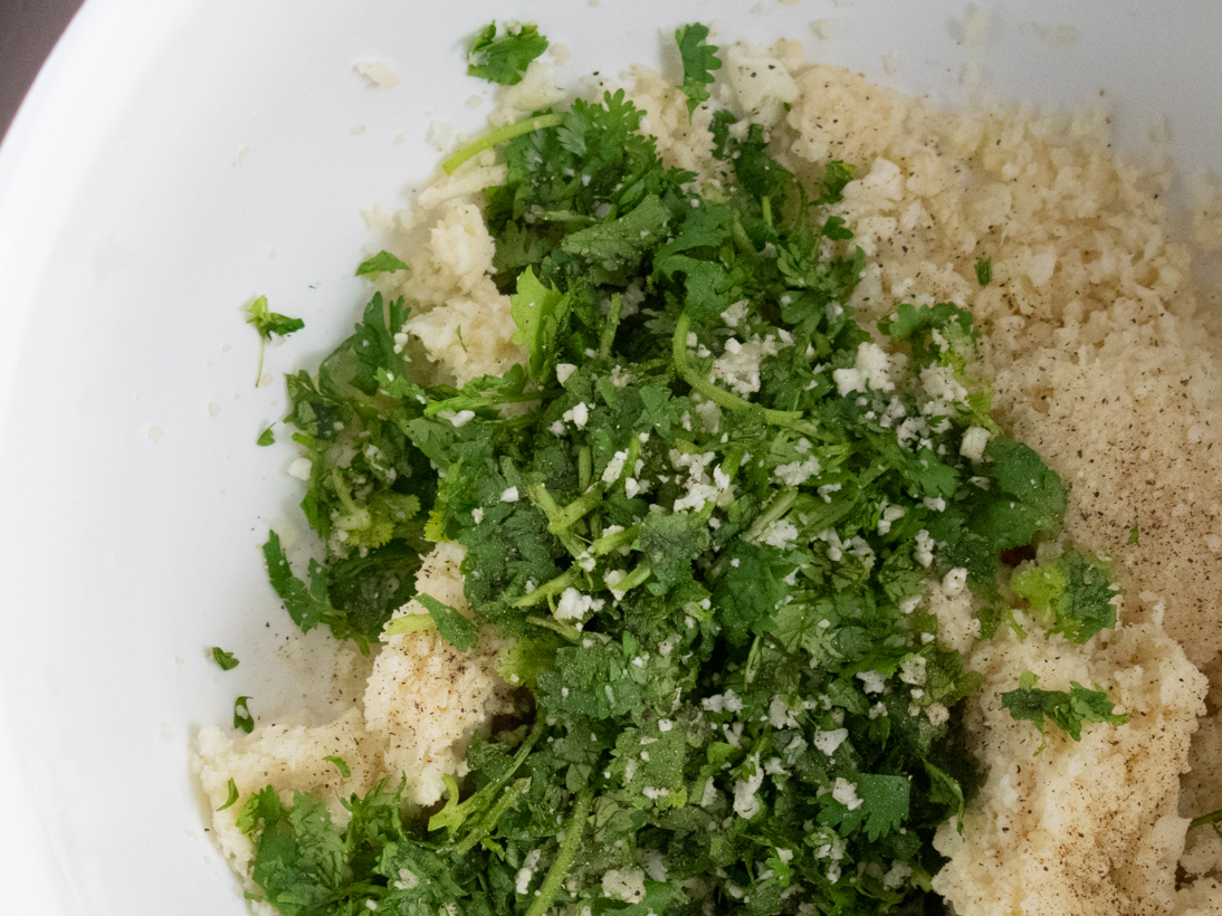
the cilantro leaf at column 1060, row 705 depth ... 23 cm
the grated cauliflower mound at column 1170, row 664 camera range ... 24 cm
the food mixture in bowl at column 823, row 629 camera range ... 24 cm
the food mixture in bowl at column 823, row 629 distance from the green herb pile at column 667, row 638 ... 2 cm
